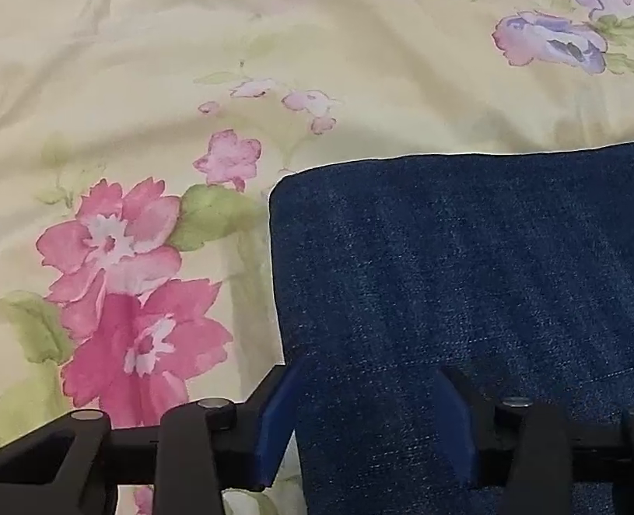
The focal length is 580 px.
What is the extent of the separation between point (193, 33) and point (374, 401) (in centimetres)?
25.4

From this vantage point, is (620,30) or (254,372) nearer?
(254,372)

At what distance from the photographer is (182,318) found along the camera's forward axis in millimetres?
230

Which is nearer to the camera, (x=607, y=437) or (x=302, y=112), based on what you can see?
(x=607, y=437)

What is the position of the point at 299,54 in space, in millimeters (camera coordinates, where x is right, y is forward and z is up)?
(-11, 318, 116)

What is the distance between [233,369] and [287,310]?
0.102ft

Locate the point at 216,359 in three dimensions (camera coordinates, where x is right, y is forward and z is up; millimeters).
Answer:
(-39, 219, -39)

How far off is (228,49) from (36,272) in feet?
0.557

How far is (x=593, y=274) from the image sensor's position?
8.88 inches

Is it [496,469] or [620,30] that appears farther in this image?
[620,30]

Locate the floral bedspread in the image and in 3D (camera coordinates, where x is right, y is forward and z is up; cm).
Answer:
(127, 48), at (-11.9, 33.0, 12.8)

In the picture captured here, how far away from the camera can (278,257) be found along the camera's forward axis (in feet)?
0.784

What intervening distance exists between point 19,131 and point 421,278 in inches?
9.16

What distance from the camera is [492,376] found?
20.0cm

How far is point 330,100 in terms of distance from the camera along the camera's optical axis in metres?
0.292

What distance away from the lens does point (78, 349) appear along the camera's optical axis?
0.218 meters

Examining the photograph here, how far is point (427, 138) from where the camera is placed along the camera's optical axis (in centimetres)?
27.3

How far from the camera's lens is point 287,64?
313 millimetres
